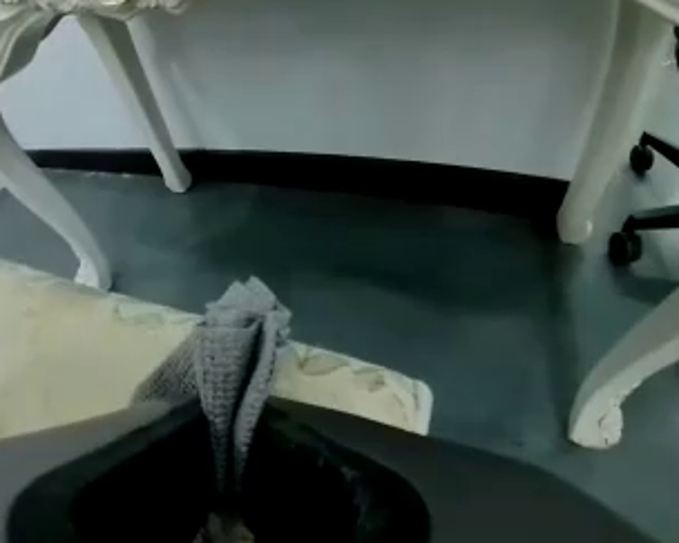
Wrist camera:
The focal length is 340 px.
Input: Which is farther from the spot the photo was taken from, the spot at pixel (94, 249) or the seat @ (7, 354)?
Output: I think the spot at pixel (94, 249).
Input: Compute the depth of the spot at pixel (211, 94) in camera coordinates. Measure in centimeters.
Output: Close to 66.0 cm.
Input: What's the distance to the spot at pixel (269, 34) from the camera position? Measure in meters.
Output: It's roughly 0.531 m from the lens.
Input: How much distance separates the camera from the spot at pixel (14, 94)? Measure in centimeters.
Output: Roughly 72.5 cm from the viewpoint.
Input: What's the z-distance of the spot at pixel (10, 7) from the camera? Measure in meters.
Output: 0.137 m from the camera.
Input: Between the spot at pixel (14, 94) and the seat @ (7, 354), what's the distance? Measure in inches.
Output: 51.5 in or so.
